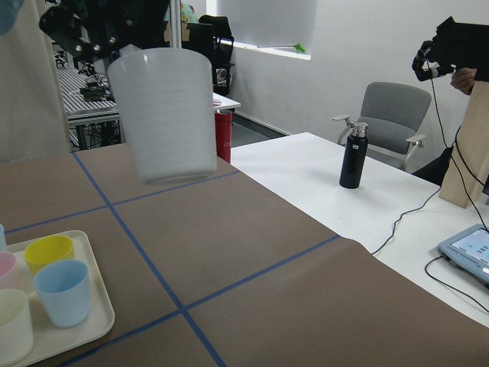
**Which is farther out, the pink cup at x=9, y=267 or the white IKEA cup at x=160, y=86?
[A] the white IKEA cup [B] the pink cup**
[B]

**What gripper opening do I need for the white IKEA cup at x=160, y=86?
[A] 0.11 m [B] 0.04 m [C] 0.05 m [D] 0.08 m**
[D]

